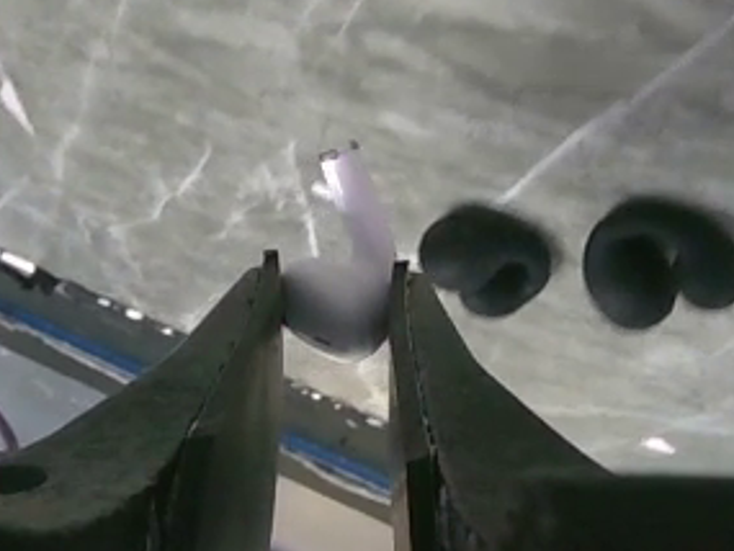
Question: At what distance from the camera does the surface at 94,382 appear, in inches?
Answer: 17.5

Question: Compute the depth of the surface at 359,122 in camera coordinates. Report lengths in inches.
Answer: 7.3

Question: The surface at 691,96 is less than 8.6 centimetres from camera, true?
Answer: Nope.

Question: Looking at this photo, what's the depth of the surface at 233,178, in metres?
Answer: 0.228

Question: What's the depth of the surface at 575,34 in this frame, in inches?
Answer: 5.5

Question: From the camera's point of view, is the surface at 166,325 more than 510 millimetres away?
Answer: Nope.

